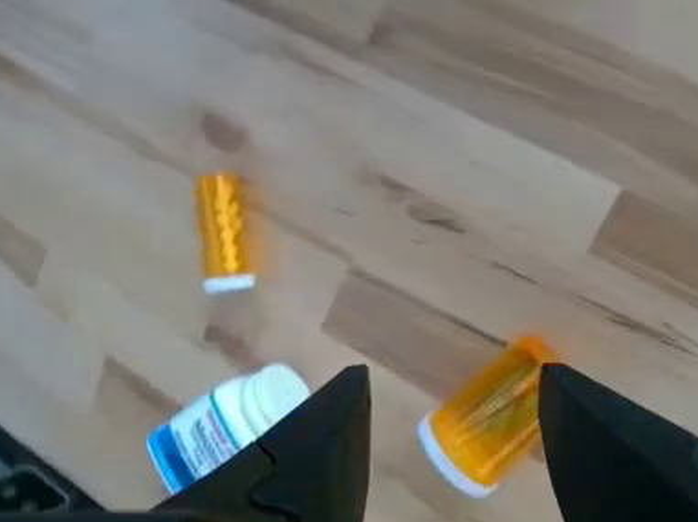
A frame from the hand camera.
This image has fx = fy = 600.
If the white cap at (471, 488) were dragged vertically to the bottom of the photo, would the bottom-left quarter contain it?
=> no
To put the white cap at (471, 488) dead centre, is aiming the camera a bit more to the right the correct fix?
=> yes
